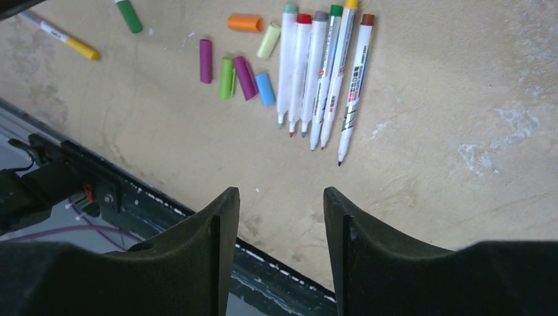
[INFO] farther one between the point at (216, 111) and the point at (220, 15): the point at (216, 111)
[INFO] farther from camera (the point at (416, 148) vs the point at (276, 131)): the point at (276, 131)
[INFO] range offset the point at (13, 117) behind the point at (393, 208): 21.6cm
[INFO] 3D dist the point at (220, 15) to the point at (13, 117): 48.8cm
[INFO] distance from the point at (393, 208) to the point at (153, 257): 26.9cm
